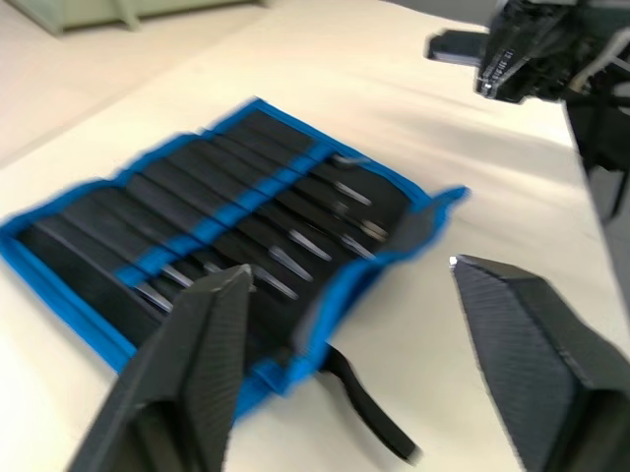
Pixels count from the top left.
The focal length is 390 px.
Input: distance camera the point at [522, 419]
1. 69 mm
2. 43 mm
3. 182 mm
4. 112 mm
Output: 1
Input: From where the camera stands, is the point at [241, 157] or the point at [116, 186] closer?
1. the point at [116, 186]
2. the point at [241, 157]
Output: 1
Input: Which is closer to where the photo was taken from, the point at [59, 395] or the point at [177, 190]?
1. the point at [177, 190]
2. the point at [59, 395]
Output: 2
